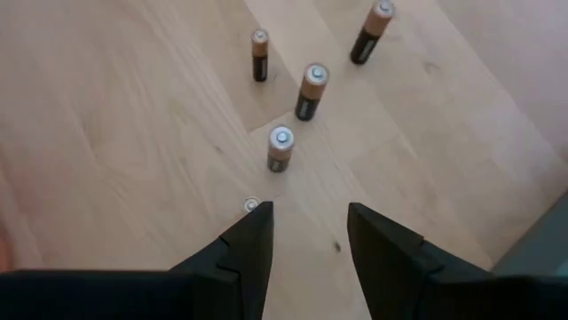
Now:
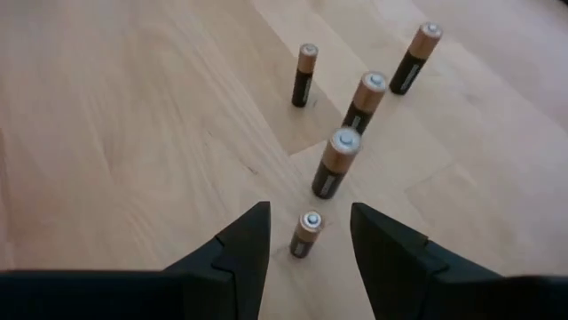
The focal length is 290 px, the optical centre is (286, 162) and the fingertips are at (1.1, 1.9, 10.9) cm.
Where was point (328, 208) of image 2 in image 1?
[281, 180]
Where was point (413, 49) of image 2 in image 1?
[367, 26]
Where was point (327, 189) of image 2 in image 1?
[277, 168]
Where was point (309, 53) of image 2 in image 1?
[260, 40]
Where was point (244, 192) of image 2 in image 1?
[209, 169]
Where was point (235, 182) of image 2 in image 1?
[202, 161]
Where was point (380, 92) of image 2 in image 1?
[322, 85]
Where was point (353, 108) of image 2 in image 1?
[302, 96]
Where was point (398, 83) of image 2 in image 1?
[356, 53]
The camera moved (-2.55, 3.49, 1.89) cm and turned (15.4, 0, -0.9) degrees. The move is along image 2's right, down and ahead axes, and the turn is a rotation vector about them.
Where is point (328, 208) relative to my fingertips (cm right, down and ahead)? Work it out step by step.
In image 1: (281, 180)
Lens distortion: small
Corrected for the turn = (281, 180) rotated by (-15.4, 0, 0.9) degrees = (280, 261)
Disparity in y = 261 − 208 = 53 px
Pixels from centre = 261 − 162 = 99 px
Depth = (focal length × move down − pixels from centre × move ahead) ÷ disparity = (290 × 3.49 − 99 × 1.89) ÷ 53 = (1012.1 − 187.11) ÷ 53 = 824.99 ÷ 53 = 15.6 cm
Right of the camera = (x − centre x) × depth ÷ focal length = (328 − 286) × 15.6 ÷ 290 = 2.3 cm
Down from the camera = (y − centre y) × depth ÷ focal length = (208 − 162) × 15.6 ÷ 290 = 2.5 cm
Offset = (right, down, depth) − fingertips = (2.3, 2.5, 15.6) − (1.1, 1.9, 10.9) = (1.2, 0.6, 4.7) cm
Between the fingers? no
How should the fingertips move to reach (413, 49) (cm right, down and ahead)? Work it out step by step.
In image 1: (367, 26)
Lens distortion: small
Corrected for the turn = (367, 26) rotated by (-15.4, 0, 0.9) degrees = (362, 113)
Disparity in y = 113 − 49 = 64 px
Pixels from centre = 113 − 162 = -49 px
Depth = (focal length × move down − pixels from centre × move ahead) ÷ disparity = (290 × 3.49 − (-49) × 1.89) ÷ 64 = (1012.1 − (-92.61)) ÷ 64 = 1104.71 ÷ 64 = 17.3 cm
Right of the camera = (x − centre x) × depth ÷ focal length = (413 − 286) × 17.3 ÷ 290 = 7.6 cm
Down from the camera = (y − centre y) × depth ÷ focal length = (49 − 162) × 17.3 ÷ 290 = -6.7 cm
Offset = (right, down, depth) − fingertips = (7.6, -6.7, 17.3) − (1.1, 1.9, 10.9) = (6.5, -8.6, 6.4) cm
Between the fingers? no
